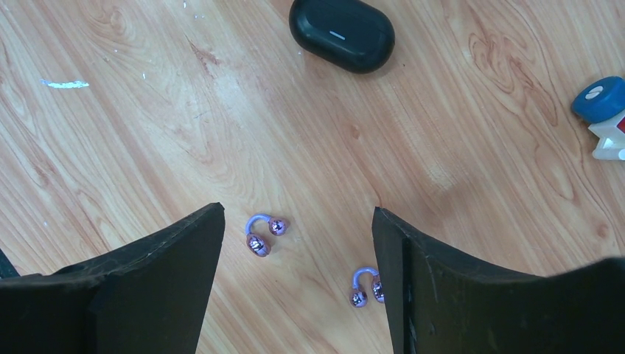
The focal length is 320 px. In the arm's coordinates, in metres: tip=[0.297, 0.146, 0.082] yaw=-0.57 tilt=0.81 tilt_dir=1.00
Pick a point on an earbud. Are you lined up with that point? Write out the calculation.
Earbud: pixel (359, 295)
Where the gripper would land if lowered vertically: (301, 194)
Gap right in the image ≈ 0.039 m
Gap up in the image ≈ -0.069 m
Image right, in the arm's axes = (cos(yaw), sin(yaw)) = (cos(-0.57), sin(-0.57)) = (0.842, -0.540)
Image up, in the arm's axes = (-sin(yaw), cos(yaw)) = (0.540, 0.842)
Move = gap right × image right + gap up × image up = 0.039 × (0.842, -0.540) + (-0.069) × (0.540, 0.842) = (-0.004, -0.079) m
Goal = tip + move = (0.297, 0.146) + (-0.004, -0.079) = (0.293, 0.067) m
Length of the move = √((-0.004)² + (-0.079)²) = 0.079 m
Lined up (within 0.02 m)? 0.079 ≥ 0.02, so no
